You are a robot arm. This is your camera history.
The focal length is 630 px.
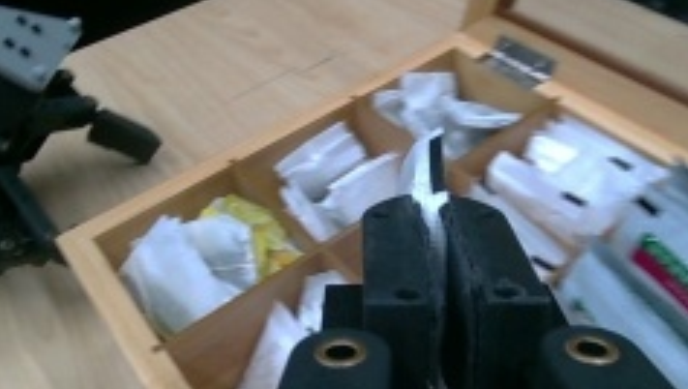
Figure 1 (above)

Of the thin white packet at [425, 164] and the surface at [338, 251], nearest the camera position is the thin white packet at [425, 164].
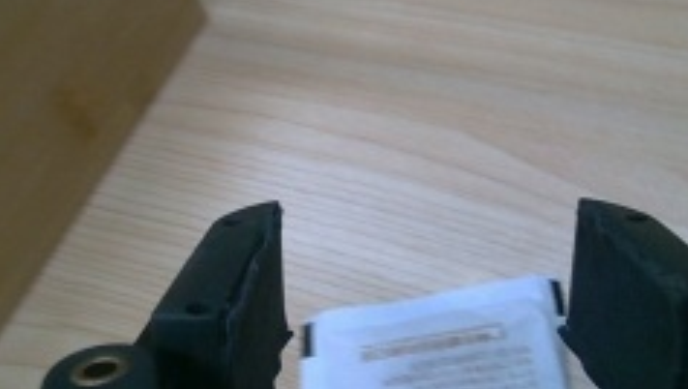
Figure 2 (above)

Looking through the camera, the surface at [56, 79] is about 19.6 cm away.
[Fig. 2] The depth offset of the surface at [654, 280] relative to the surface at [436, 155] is -11.9 cm.
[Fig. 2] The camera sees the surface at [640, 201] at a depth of 16.8 cm.
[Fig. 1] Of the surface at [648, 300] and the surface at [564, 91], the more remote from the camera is the surface at [564, 91].
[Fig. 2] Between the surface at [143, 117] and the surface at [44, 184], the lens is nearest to the surface at [44, 184].
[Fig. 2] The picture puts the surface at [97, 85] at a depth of 21.0 cm.
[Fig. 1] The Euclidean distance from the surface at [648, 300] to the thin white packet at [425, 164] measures 12.5 cm.
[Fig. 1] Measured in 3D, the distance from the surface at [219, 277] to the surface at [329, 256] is 4.9 cm.
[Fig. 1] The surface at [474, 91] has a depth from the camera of 33.6 cm.
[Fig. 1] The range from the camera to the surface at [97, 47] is 53.2 cm.
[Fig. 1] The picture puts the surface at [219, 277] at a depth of 25.9 cm.
